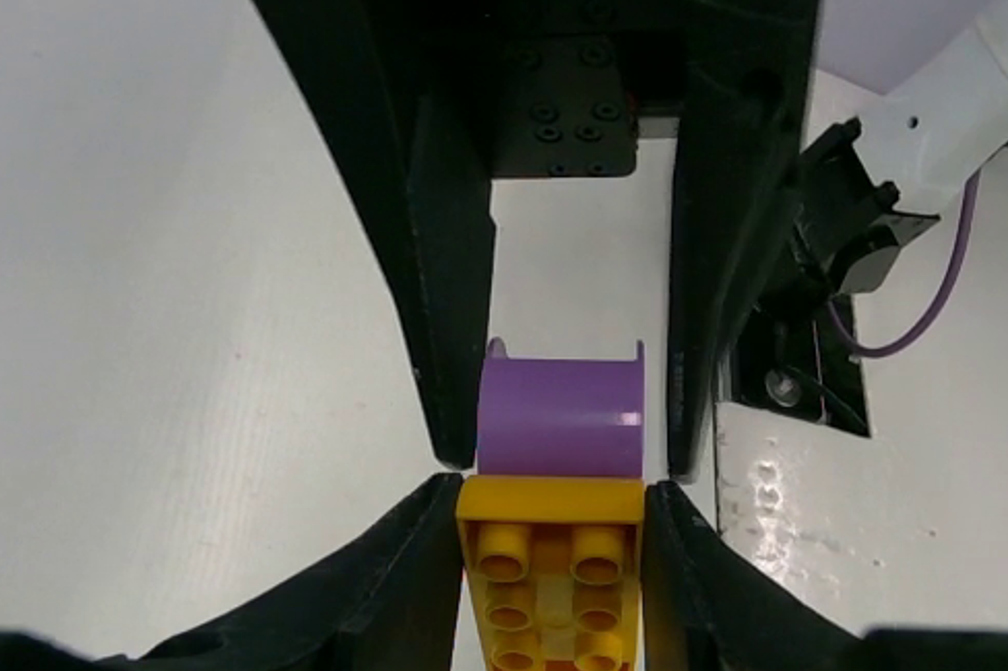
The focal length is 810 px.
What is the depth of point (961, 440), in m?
0.618
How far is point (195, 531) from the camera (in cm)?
37.6
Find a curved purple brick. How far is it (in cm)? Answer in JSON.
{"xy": [558, 418], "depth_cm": 14.9}
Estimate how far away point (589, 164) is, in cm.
19.2
